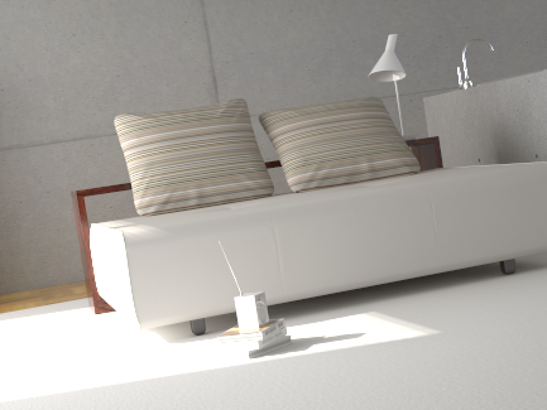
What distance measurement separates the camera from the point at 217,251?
16.4ft

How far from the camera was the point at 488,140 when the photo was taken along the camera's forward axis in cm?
752

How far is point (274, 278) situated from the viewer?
5055 mm

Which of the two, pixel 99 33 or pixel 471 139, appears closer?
pixel 471 139

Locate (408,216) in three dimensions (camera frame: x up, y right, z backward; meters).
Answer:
(-0.05, 0.63, -5.21)

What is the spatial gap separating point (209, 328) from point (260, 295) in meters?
0.88

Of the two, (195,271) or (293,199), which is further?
(293,199)

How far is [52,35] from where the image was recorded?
8.73m

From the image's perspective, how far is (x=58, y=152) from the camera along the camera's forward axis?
875cm

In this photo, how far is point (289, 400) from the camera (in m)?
3.46

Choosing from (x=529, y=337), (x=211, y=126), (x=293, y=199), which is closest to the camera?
(x=529, y=337)

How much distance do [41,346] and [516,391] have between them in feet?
9.91

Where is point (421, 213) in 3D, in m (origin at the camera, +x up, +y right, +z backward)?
(-0.04, 0.70, -5.23)

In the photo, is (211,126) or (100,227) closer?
(100,227)

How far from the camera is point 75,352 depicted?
203 inches

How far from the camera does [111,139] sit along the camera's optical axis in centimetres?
885

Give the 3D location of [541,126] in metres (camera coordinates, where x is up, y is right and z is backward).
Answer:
(0.48, 1.64, -6.76)

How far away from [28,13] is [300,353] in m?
5.29

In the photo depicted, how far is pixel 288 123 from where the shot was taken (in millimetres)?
6595

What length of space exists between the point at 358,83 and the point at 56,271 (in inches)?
114

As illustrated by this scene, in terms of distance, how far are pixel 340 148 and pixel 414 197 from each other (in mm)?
1257

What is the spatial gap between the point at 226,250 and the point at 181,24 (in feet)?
14.2

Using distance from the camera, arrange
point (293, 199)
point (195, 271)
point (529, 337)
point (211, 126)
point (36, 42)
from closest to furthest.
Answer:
point (529, 337), point (195, 271), point (293, 199), point (211, 126), point (36, 42)
